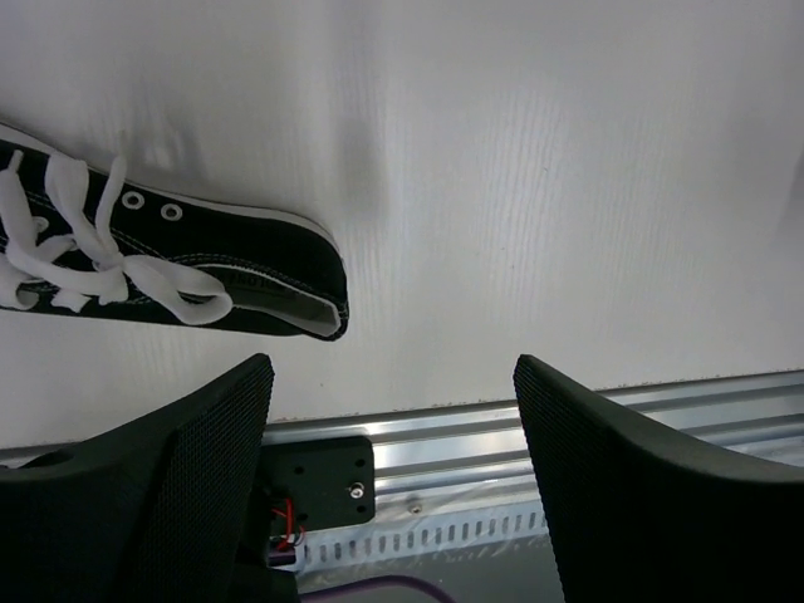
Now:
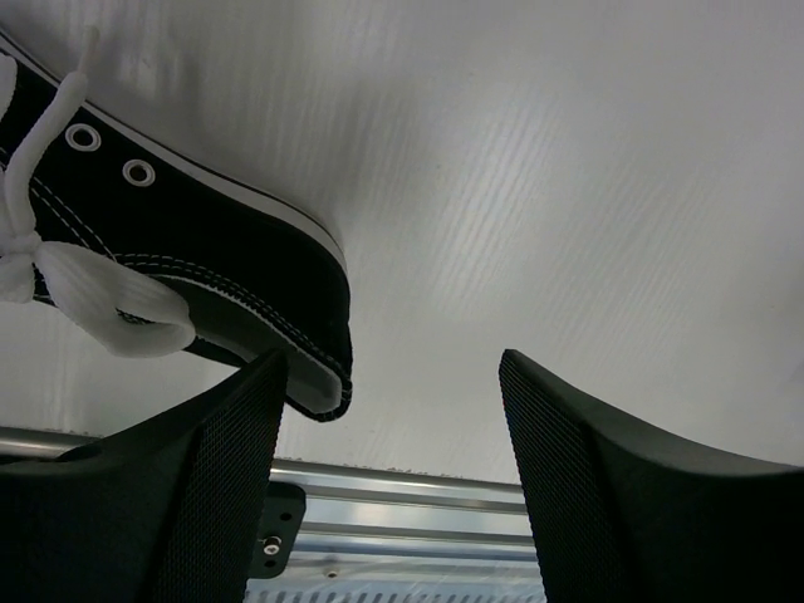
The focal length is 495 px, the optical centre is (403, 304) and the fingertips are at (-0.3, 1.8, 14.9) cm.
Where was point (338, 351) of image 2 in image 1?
[332, 290]
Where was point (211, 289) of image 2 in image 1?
[233, 267]
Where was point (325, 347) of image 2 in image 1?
[321, 288]
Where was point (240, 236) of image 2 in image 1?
[246, 234]
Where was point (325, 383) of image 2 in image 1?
[325, 311]
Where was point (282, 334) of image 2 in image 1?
[287, 286]
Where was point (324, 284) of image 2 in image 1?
[315, 252]
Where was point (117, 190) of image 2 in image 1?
[160, 224]
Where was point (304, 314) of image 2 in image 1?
[303, 272]
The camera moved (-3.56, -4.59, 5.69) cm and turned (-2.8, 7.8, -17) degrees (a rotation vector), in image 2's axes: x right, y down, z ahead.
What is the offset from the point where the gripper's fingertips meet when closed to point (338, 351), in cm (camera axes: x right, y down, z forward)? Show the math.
In image 1: (332, 290)
Lens distortion: small
Corrected for the turn = (332, 290) rotated by (2.8, -7.8, 17) degrees = (273, 234)
Disparity in y = 234 - 351 = -117 px
Pixels from centre = 234 - 304 = -70 px
Depth = (focal length × move down - pixels from centre × move ahead) / disparity = (495 × (-4.59) - (-70) × 5.69) / (-117) = (-2272.05 - (-398.3)) / (-117) = -1873.75 / (-117) = 16.0 cm
Right of the camera = (x - centre x) × depth / focal length = (338 - 403) × 16.0 / 495 = -2.1 cm
Down from the camera = (y - centre y) × depth / focal length = (351 - 304) × 16.0 / 495 = 1.5 cm
Offset = (right, down, depth) - fingertips = (-2.1, 1.5, 16.0) - (-0.3, 1.8, 14.9) = (-1.8, -0.3, 1.1) cm
Between the fingers? maybe
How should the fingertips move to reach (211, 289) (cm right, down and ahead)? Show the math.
In image 1: (233, 267)
Lens distortion: small
Corrected for the turn = (233, 267) rotated by (2.8, -7.8, 17) degrees = (176, 178)
Disparity in y = 178 - 289 = -111 px
Pixels from centre = 178 - 304 = -126 px
Depth = (focal length × move down - pixels from centre × move ahead) / disparity = (495 × (-4.59) - (-126) × 5.69) / (-111) = (-2272.05 - (-716.94)) / (-111) = -1555.11 / (-111) = 14.0 cm
Right of the camera = (x - centre x) × depth / focal length = (211 - 403) × 14.0 / 495 = -5.4 cm
Down from the camera = (y - centre y) × depth / focal length = (289 - 304) × 14.0 / 495 = -0.4 cm
Offset = (right, down, depth) - fingertips = (-5.4, -0.4, 14.0) - (-0.3, 1.8, 14.9) = (-5.1, -2.2, -0.9) cm
Between the fingers? no
